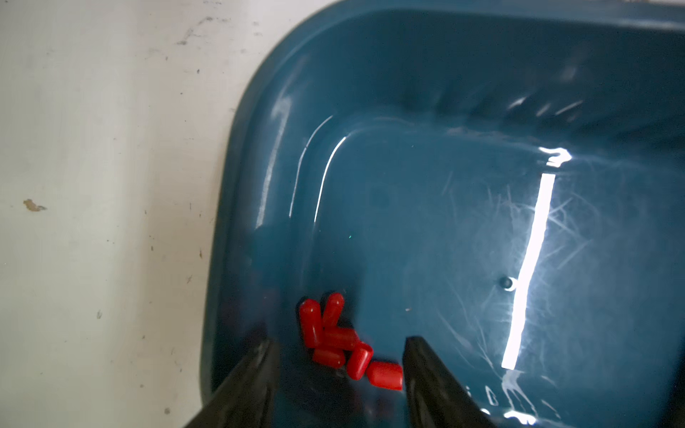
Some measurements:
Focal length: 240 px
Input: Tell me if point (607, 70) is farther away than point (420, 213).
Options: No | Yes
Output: No
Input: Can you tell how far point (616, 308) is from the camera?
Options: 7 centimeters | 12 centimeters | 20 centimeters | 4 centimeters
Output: 12 centimeters
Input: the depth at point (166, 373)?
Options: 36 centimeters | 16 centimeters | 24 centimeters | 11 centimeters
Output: 16 centimeters
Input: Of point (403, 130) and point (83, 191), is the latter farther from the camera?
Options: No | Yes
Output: Yes
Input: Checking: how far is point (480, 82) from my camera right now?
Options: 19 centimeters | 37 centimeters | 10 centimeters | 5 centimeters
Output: 10 centimeters
